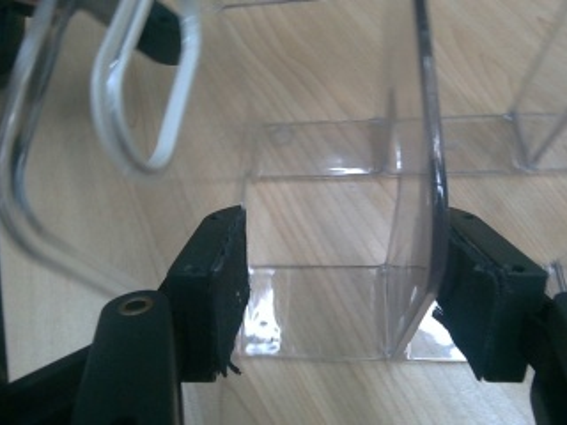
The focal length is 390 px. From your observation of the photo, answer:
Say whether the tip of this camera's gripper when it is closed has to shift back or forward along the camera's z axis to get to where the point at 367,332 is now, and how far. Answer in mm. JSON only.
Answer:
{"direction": "forward", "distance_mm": 70}

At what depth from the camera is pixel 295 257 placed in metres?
0.206

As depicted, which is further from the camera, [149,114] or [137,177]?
[149,114]

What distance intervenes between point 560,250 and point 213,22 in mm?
292

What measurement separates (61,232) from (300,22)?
0.225 meters

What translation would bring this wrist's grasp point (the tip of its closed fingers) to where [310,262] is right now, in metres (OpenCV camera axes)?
(0.000, 0.020, 0.092)

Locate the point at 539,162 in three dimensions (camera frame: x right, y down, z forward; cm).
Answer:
(14.5, -2.9, 20.9)

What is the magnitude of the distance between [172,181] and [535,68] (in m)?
0.244

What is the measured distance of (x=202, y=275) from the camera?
7.2cm

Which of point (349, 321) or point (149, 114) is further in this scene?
point (149, 114)

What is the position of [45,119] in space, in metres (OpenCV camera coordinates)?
(-0.174, -0.068, 0.290)

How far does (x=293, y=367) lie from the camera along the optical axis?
18.0cm

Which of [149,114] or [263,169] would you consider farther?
[149,114]

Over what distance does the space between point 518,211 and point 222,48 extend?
0.768ft

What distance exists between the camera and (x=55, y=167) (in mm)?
266

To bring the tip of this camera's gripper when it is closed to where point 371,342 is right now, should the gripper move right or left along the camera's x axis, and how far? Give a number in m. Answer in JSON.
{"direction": "right", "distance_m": 0.027}

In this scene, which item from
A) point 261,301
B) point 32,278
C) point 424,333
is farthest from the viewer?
point 32,278

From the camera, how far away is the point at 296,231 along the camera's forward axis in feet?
0.700

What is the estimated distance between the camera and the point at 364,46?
0.273m

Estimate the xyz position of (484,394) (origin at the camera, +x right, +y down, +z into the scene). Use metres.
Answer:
(0.087, 0.079, 0.161)

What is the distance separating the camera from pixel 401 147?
8.93 inches

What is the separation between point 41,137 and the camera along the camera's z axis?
28.1 cm

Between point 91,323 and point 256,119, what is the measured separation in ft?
0.506

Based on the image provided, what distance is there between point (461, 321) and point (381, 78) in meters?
0.213

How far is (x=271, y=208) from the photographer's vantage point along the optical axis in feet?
0.731

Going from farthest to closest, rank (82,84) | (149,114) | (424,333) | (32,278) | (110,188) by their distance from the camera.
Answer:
(82,84) > (149,114) > (110,188) > (32,278) > (424,333)

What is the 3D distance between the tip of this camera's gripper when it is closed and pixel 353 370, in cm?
9.3
